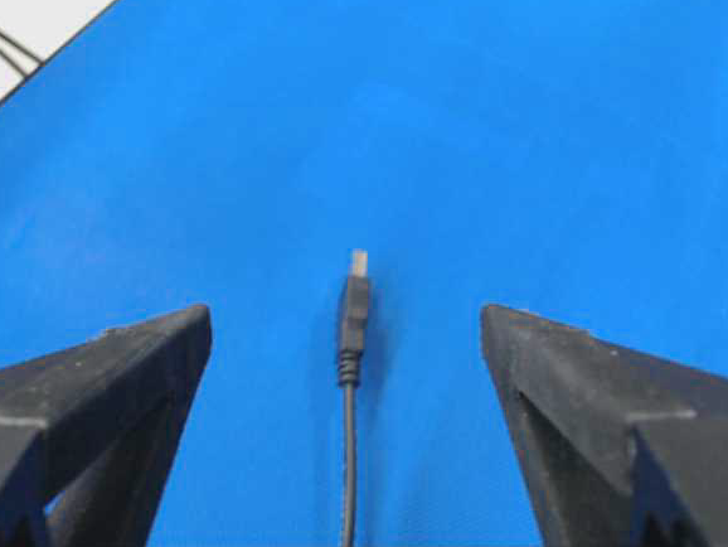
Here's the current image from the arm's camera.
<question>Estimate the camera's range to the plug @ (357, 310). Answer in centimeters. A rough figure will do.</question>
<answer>25 cm</answer>
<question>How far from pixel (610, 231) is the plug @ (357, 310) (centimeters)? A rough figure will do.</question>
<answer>11 cm</answer>
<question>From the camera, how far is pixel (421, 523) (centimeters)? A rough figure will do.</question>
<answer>23 cm</answer>
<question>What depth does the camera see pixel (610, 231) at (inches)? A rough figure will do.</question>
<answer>12 in</answer>
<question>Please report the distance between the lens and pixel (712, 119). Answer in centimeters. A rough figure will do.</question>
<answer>35 cm</answer>
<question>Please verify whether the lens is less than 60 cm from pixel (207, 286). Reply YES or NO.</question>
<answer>YES</answer>
